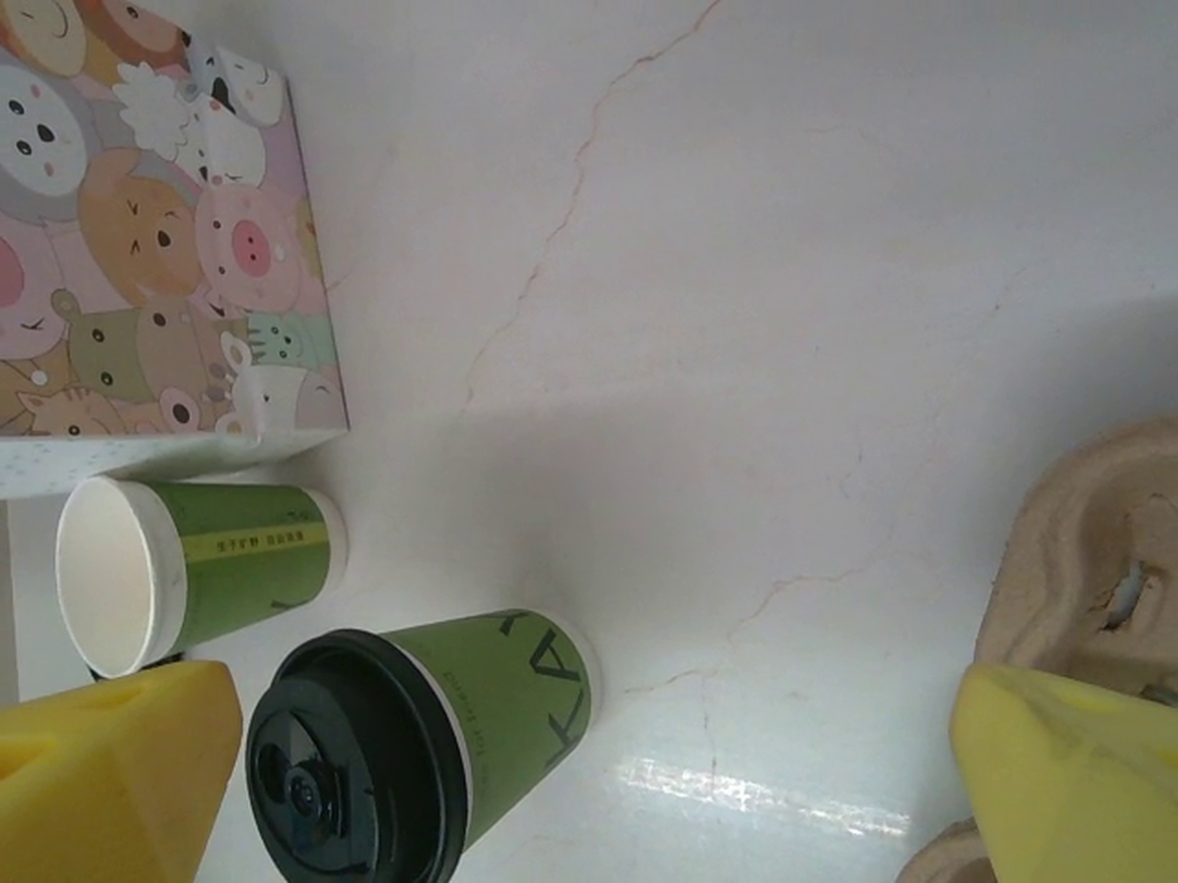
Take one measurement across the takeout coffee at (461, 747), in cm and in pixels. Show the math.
Physical size: about 12.2 cm
Edge pixels: (247, 772), (585, 734)
Size in pixels = sqrt((585 - 247)^2 + (772 - 734)^2) = 340 px
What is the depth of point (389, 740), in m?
0.207
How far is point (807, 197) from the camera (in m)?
0.254
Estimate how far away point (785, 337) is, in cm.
26.0
